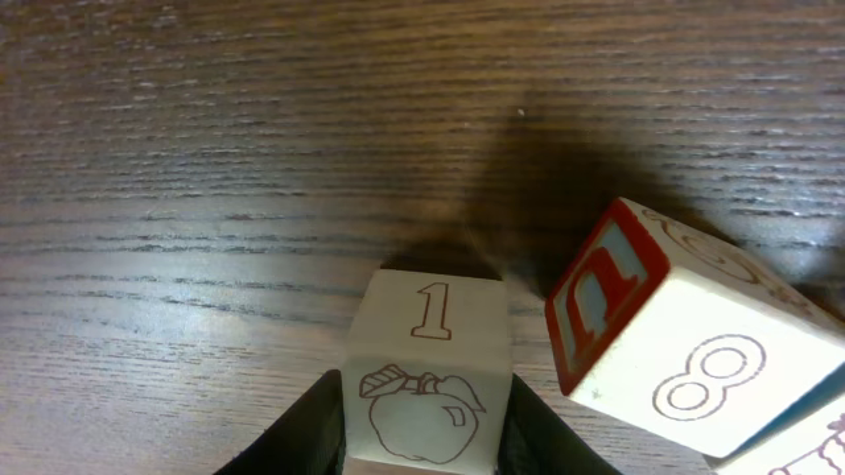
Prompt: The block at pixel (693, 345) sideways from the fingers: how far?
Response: Right 4.2 cm

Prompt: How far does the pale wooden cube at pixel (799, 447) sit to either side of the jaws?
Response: Right 6.3 cm

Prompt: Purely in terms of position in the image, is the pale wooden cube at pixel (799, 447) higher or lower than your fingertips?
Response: Lower

